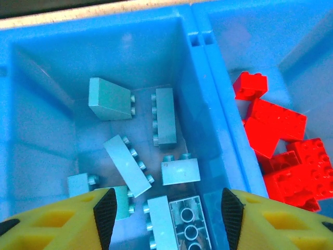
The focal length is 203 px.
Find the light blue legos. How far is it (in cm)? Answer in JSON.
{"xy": [127, 164], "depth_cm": 20.1}
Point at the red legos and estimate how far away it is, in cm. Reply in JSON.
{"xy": [287, 162], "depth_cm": 21.6}
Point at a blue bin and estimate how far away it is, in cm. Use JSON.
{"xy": [104, 42], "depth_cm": 17.0}
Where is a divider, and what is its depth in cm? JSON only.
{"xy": [215, 120], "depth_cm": 13.7}
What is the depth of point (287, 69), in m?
0.261
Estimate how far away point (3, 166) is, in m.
0.123
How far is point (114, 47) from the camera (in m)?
0.178
